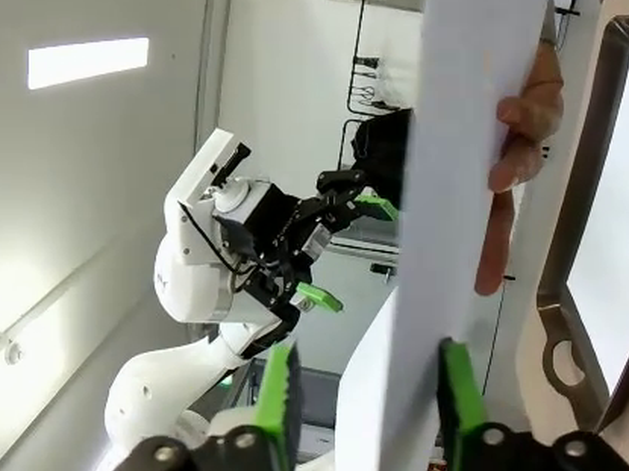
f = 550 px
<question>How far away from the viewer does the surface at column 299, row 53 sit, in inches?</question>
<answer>~153.4 in.</answer>
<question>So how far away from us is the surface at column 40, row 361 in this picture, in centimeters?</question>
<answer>~259.8 cm.</answer>
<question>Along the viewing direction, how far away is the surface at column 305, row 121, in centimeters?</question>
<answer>~408.0 cm.</answer>
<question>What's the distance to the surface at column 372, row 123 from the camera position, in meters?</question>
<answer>~3.800 m.</answer>
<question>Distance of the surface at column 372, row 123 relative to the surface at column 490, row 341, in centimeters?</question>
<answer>~215.3 cm.</answer>
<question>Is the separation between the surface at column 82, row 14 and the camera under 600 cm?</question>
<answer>Yes.</answer>
